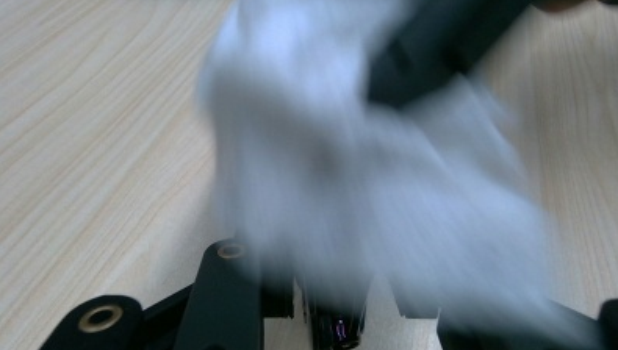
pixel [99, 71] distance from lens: 202 millimeters
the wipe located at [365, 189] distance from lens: 59 millimeters
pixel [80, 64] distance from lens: 205 millimeters
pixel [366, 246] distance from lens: 62 millimeters
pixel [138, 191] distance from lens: 153 millimeters
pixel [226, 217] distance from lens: 145 millimeters
